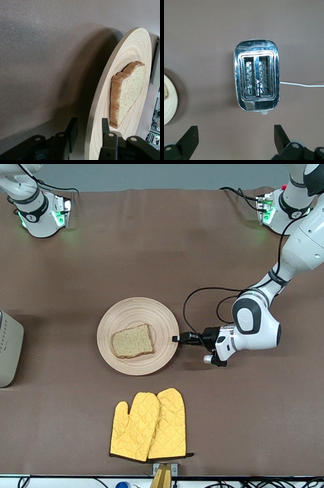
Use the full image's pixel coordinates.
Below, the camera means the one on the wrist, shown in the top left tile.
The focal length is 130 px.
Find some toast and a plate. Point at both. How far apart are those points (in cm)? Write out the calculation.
Toast: pixel (130, 90), depth ≈ 27.2 cm
Plate: pixel (137, 46), depth ≈ 26.2 cm
Gap across the image ≈ 9.0 cm
Depth gap = 27.2 - 26.2 = 1.0 cm
Straight-line distance = √(gap across the image² + depth gap²) = √(9.0² + 1.0²) = 9.1 cm
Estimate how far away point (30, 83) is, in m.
0.118
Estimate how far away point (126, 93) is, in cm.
25.6
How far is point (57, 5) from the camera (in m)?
0.124
